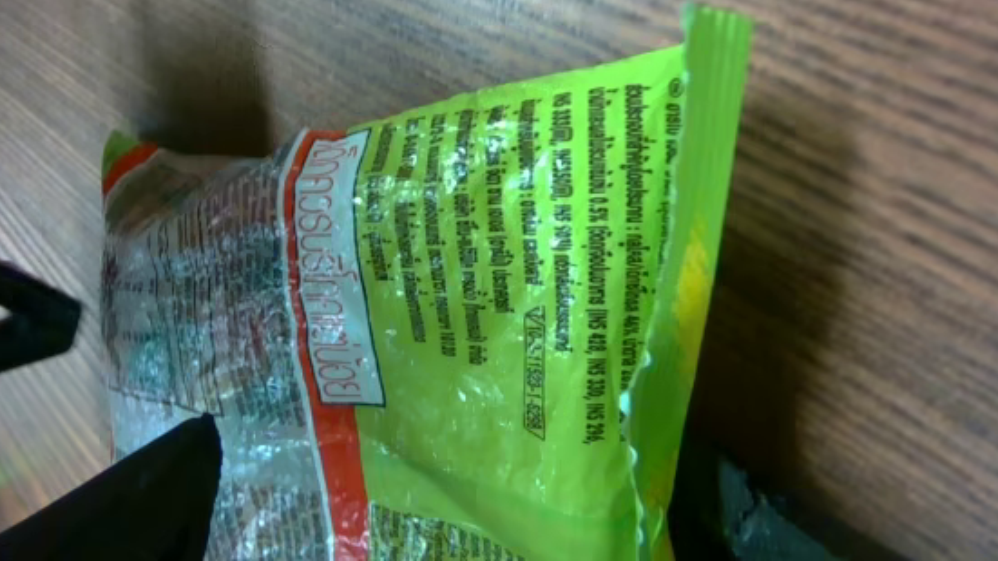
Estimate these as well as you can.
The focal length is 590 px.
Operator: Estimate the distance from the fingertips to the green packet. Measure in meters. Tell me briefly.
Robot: Looks like 0.027 m.
